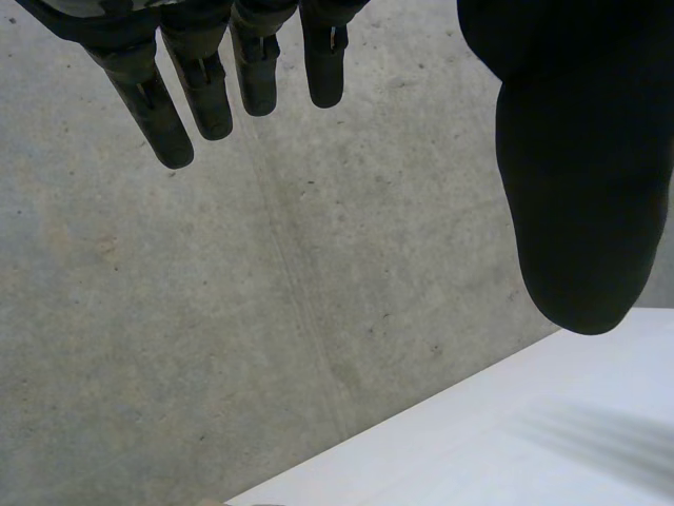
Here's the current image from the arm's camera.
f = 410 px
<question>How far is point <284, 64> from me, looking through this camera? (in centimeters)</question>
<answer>69.9cm.</answer>
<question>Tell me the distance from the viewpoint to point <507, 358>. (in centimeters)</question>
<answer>80.2cm.</answer>
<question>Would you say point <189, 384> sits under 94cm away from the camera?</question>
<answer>Yes.</answer>
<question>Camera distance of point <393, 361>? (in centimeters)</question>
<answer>72.5cm.</answer>
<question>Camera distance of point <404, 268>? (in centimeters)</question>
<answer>74.8cm.</answer>
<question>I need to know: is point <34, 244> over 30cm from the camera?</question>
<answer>Yes.</answer>
